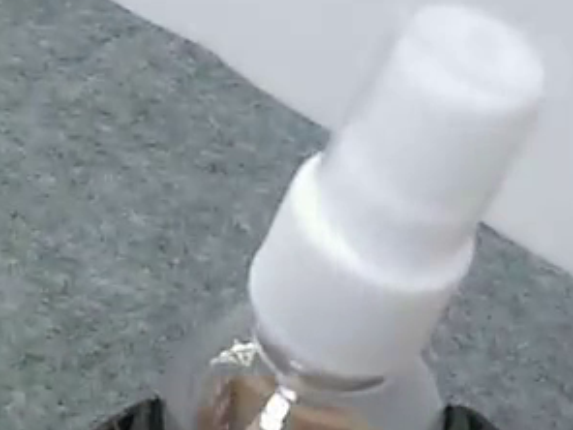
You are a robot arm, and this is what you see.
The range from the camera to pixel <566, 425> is 343 mm.
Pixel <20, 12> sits 427 mm from the camera.
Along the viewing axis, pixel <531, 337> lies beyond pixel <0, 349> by 67 mm.
